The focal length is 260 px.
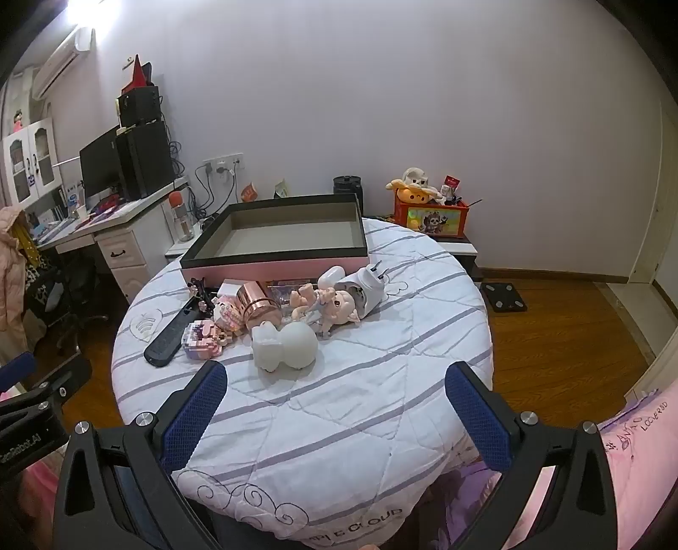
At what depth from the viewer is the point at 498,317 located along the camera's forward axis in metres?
1.229

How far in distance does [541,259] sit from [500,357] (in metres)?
0.908

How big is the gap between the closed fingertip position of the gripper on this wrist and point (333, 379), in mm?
126

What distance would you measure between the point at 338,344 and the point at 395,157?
1.142m

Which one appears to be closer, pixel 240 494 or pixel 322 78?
pixel 240 494

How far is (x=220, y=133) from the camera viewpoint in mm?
1076

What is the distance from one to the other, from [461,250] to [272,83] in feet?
3.831

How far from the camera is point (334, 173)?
1.205 meters

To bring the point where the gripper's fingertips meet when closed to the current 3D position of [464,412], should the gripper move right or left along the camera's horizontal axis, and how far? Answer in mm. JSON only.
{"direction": "right", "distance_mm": 50}

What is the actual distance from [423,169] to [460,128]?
302 millimetres

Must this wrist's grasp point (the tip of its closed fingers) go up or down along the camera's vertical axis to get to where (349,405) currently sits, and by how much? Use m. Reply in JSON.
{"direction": "down", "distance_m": 0.068}

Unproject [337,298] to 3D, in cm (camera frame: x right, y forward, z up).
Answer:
(0.4, 29.7, -0.9)

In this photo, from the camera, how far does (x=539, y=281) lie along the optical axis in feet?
4.762

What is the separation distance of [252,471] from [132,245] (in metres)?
1.134

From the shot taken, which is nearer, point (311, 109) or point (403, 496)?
point (403, 496)

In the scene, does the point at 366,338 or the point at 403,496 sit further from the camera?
the point at 366,338

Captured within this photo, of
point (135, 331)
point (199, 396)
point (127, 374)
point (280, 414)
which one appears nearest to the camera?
point (199, 396)

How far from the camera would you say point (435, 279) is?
360 millimetres

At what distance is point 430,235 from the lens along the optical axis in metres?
1.119

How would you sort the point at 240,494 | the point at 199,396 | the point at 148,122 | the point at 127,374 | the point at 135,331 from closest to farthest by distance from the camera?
1. the point at 199,396
2. the point at 240,494
3. the point at 127,374
4. the point at 135,331
5. the point at 148,122

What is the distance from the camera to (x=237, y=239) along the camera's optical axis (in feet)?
1.632

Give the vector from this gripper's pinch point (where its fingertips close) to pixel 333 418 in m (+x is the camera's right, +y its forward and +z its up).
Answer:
(-0.001, 0.082, -0.076)

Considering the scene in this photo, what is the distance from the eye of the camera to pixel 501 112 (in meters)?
0.886

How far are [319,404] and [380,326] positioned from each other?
119 millimetres

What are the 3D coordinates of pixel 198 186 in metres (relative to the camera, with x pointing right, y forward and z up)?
(-0.764, 1.245, 0.582)

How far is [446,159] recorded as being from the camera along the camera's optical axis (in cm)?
110.0

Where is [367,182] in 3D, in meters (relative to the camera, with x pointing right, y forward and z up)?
(0.166, 1.221, 0.540)
